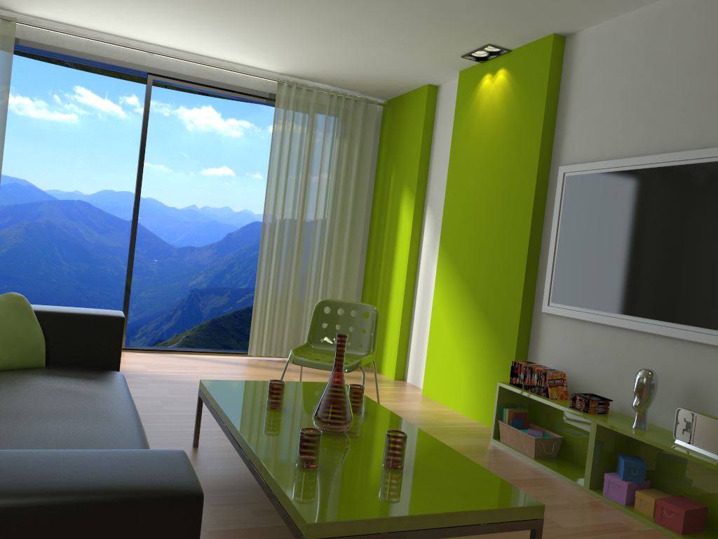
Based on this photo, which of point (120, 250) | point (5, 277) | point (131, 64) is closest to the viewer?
point (131, 64)

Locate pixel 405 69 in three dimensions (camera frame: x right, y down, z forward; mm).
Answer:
(386, -1650, 5142)

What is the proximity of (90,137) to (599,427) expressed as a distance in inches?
400

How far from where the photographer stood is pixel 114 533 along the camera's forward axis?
1051 mm

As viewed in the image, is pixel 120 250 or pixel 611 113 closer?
pixel 611 113

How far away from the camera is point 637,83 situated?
3481mm

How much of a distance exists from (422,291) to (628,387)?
7.58 ft

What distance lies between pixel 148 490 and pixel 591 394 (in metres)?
2.86

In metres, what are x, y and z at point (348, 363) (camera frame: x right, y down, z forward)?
(-0.07, 0.57, 3.77)

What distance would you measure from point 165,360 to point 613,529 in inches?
148

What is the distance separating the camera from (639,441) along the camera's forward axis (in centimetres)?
321

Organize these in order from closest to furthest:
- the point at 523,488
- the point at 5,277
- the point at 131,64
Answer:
the point at 523,488, the point at 131,64, the point at 5,277

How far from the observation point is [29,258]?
10.5 m

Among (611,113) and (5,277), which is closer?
(611,113)

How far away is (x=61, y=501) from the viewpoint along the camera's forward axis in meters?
1.02

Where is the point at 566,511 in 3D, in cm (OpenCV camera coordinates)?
(96, 112, 288)

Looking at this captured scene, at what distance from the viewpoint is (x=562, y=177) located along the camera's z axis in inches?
154

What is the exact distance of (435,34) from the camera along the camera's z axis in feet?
14.0

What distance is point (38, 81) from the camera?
1036 centimetres

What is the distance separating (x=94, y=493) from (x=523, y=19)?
146 inches

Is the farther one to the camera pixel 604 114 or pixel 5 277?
pixel 5 277

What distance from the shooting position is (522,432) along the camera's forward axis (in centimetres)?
365

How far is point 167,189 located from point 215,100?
1.90 metres
